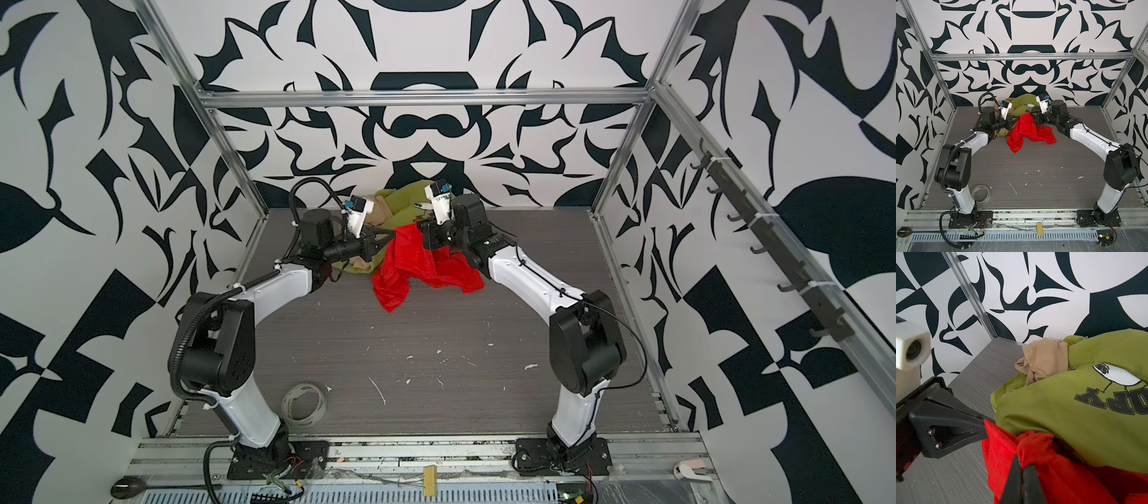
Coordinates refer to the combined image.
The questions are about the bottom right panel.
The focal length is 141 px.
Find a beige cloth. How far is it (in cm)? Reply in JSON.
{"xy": [1041, 361], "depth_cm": 37.8}
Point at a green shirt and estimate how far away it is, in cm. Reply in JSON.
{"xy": [1113, 437], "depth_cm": 18.6}
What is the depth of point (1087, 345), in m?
0.348
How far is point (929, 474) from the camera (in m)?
0.386
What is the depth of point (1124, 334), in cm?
29.9
